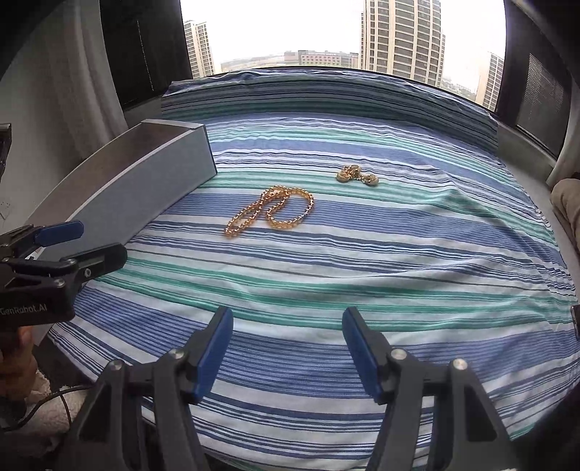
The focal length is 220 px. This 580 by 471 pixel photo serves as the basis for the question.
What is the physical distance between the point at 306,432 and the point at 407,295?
17.3 centimetres

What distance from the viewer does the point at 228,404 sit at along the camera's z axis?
0.161 metres

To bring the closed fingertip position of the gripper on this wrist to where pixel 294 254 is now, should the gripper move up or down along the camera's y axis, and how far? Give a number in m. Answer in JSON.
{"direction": "up", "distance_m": 0.031}

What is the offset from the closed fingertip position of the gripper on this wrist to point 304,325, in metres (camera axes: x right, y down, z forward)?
(0.015, 0.037, 0.078)

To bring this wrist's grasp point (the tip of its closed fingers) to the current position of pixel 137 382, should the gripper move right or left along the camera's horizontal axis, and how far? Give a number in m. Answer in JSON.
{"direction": "left", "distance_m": 0.058}

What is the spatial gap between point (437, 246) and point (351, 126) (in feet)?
1.319

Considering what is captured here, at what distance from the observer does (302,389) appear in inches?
6.63

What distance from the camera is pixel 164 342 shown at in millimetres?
198

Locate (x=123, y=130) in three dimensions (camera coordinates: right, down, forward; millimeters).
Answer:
(-700, -513, 657)

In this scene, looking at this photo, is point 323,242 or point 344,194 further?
point 344,194

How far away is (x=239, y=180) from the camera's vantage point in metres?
0.364

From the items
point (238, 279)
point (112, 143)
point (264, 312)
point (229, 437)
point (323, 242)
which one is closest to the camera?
point (229, 437)

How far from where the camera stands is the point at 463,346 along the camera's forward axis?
6.64 inches

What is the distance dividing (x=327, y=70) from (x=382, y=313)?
0.750 m

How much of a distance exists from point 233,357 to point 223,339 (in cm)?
10.8

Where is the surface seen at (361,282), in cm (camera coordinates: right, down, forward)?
(7.8, 3.4, 22.6)

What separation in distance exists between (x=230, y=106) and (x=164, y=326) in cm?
67.3

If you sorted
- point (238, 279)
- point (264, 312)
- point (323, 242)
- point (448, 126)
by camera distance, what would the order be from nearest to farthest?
point (264, 312)
point (238, 279)
point (323, 242)
point (448, 126)

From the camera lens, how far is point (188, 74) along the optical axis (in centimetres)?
63.2

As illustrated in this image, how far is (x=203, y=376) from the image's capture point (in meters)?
0.072

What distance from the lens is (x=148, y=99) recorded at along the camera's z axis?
644 mm

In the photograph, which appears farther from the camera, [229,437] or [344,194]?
[344,194]

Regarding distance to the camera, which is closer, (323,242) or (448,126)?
(323,242)

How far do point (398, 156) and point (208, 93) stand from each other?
24.29 inches

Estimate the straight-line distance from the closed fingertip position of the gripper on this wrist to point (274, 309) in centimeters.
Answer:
9.5

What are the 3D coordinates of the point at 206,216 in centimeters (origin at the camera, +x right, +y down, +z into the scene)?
(-12.0, -4.9, 31.3)

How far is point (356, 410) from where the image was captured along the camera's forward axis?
0.151 meters
